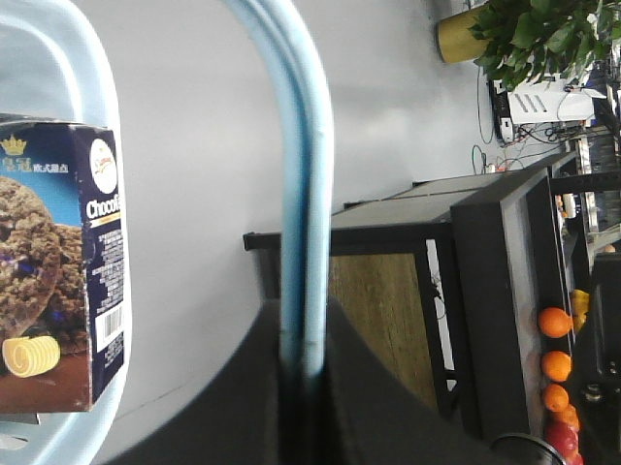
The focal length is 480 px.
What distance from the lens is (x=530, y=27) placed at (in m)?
2.641

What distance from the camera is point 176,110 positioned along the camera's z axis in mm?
1295

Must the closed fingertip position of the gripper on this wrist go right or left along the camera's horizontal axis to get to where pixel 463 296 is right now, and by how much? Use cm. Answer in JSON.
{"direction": "right", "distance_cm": 36.2}

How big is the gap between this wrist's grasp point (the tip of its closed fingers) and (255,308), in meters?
1.394

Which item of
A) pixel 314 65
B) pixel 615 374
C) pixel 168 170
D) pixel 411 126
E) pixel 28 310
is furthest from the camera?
pixel 411 126

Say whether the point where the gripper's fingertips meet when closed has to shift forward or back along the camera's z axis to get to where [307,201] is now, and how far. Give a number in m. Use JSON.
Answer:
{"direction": "back", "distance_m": 0.031}

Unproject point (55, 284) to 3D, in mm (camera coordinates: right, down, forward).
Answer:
(-103, 31, 205)

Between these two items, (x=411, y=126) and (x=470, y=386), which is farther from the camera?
(x=411, y=126)

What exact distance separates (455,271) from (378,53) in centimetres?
155.8

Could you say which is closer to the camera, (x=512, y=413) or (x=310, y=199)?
(x=310, y=199)

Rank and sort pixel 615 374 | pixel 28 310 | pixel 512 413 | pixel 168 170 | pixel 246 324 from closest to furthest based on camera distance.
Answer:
1. pixel 28 310
2. pixel 615 374
3. pixel 512 413
4. pixel 168 170
5. pixel 246 324

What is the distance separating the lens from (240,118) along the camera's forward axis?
1500mm

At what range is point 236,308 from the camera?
4.630 ft

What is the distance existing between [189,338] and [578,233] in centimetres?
185.4

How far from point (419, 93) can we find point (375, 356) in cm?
283.7

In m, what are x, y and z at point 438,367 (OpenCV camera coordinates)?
(0.340, 0.382, 1.175)

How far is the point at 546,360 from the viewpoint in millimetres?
1499

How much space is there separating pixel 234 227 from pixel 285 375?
136.0 cm

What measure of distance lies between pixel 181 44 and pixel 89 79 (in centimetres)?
120.8

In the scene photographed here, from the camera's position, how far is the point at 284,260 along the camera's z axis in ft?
0.314

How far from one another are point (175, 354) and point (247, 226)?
44.1 cm

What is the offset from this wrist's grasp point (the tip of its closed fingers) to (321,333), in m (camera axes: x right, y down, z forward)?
(0.004, -0.005, -0.024)

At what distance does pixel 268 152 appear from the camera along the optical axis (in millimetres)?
1600

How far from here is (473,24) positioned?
2860 millimetres

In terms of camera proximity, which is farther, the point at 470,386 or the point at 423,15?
the point at 423,15

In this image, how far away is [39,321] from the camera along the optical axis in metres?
0.204

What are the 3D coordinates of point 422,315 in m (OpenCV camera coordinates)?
(0.303, 0.255, 1.178)
